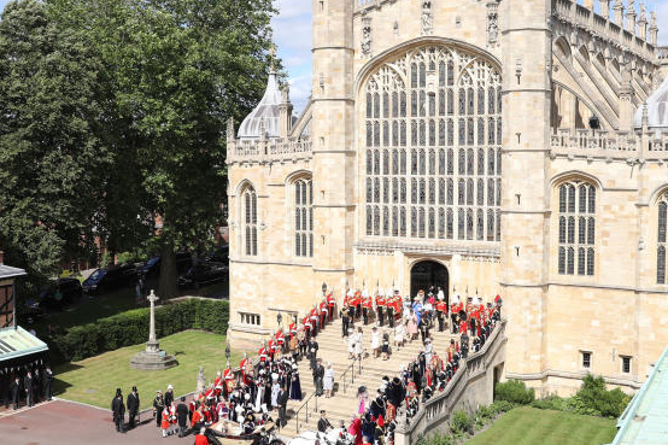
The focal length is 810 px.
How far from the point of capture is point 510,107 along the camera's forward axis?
108 feet

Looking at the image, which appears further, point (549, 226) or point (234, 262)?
point (234, 262)

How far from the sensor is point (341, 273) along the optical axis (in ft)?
124

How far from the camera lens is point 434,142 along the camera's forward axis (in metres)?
35.9

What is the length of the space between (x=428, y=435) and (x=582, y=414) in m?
8.45

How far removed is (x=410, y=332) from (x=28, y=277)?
54.1 ft

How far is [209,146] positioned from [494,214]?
57.9ft

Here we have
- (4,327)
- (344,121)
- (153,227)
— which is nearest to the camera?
(4,327)

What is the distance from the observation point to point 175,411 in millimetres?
27056

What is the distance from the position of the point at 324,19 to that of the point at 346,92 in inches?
135

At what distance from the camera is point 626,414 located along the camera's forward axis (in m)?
14.5

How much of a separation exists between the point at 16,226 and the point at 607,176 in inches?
958

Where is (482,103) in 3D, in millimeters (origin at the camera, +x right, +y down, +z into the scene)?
(6292, -5064, 34600)

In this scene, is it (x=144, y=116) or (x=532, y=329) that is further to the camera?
(x=144, y=116)

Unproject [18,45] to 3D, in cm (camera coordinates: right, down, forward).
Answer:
(-1375, -773, 3477)

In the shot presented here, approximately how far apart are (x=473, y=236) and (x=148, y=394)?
15119mm

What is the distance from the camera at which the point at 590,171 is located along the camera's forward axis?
32592 millimetres

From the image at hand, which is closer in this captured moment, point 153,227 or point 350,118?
point 350,118

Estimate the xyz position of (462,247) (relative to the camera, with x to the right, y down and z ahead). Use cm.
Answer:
(550, 108, 3518)

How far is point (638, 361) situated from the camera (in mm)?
32459

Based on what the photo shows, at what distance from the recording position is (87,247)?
39819 mm

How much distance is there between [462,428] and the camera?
92.4 feet

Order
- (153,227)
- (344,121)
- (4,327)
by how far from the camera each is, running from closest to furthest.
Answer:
(4,327) < (344,121) < (153,227)
